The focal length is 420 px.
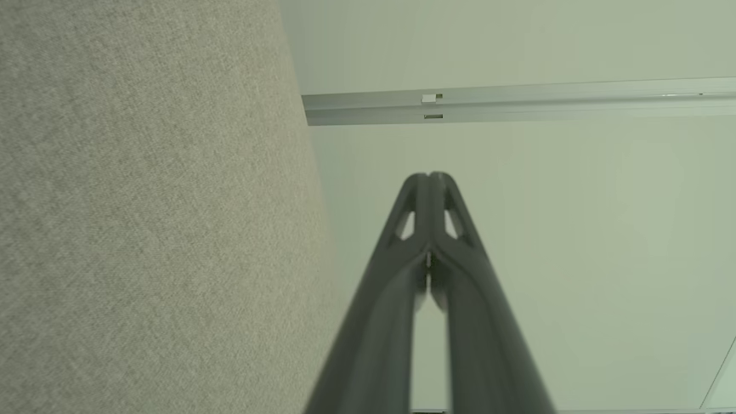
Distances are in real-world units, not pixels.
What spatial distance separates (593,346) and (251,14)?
106.6 cm

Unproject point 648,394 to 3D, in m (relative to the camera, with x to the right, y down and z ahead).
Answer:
(0.764, 0.515, 1.089)

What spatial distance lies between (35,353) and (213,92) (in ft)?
0.522

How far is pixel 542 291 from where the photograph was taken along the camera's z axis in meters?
0.912

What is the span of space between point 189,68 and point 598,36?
620 mm

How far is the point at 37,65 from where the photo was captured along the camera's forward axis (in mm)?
153

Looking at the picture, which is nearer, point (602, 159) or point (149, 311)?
point (149, 311)

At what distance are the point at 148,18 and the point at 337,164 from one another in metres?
0.644

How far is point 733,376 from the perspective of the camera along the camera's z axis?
3.175ft

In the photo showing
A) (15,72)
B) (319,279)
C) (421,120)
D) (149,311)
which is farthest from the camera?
(421,120)

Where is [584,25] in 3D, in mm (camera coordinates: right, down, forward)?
(341, -285, 589)

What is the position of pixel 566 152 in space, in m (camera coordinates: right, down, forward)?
(0.364, -0.099, 0.714)

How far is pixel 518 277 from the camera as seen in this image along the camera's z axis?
0.902 metres

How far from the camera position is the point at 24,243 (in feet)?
0.508

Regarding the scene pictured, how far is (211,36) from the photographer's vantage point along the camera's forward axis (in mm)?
255

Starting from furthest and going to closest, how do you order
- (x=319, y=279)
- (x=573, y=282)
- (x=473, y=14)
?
(x=573, y=282) → (x=473, y=14) → (x=319, y=279)

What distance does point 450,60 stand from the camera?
666mm

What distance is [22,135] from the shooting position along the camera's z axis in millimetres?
150

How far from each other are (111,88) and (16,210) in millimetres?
63

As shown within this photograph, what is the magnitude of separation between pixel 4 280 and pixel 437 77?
0.641m

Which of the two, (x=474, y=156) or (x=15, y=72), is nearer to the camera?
(x=15, y=72)

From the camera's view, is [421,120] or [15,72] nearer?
[15,72]

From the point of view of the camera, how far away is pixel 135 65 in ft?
0.646
